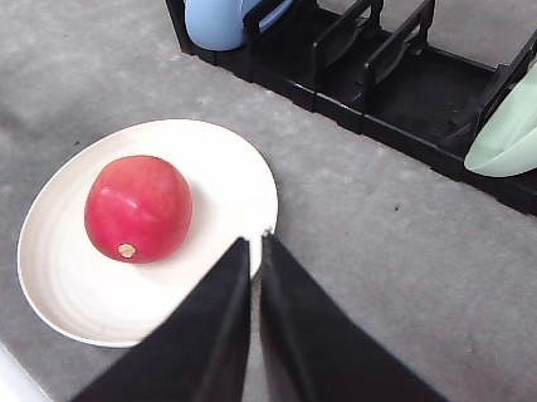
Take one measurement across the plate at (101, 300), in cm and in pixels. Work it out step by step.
Physical size ≈ 20.4 cm
Opposite edges: (25, 296), (261, 157)
Apparent size = sqrt((261 - 25)^2 + (296 - 157)^2) = 274 px
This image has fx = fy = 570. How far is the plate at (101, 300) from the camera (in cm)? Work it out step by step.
Distance = focal length * physical size / apparent size = 570 * 20.4 / 274 = 42.4 cm
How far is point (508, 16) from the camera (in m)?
0.570
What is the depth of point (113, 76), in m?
0.604
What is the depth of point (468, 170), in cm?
43.2
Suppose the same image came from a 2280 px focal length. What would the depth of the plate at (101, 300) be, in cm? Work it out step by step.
Distance = focal length * physical size / apparent size = 2280 * 20.4 / 274 = 169.8 cm
